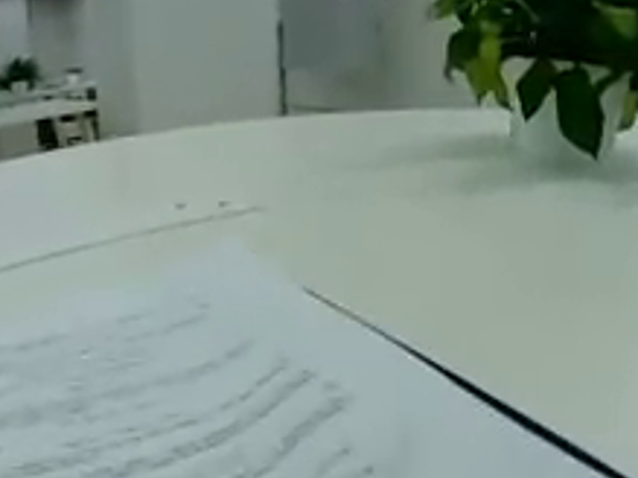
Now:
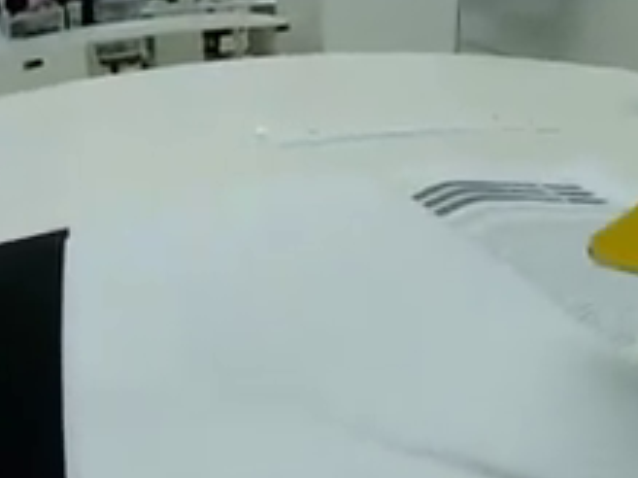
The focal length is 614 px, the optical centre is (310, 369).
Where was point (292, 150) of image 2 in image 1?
out of view
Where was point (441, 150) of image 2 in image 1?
[59, 277]
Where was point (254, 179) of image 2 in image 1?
out of view
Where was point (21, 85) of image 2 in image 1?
out of view
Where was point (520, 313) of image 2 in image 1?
out of view
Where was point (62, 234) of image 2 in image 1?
out of view
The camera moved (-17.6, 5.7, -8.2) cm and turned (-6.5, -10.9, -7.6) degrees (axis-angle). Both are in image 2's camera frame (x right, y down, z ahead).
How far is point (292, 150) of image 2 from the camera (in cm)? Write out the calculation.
In image 1: out of view, so can't triangulate
Estimated depth ≈ 43.9 cm
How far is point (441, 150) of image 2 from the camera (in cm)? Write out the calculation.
In image 1: (59, 277)
Lens distortion: too large to triangulate
Estimated depth ≈ 44.6 cm
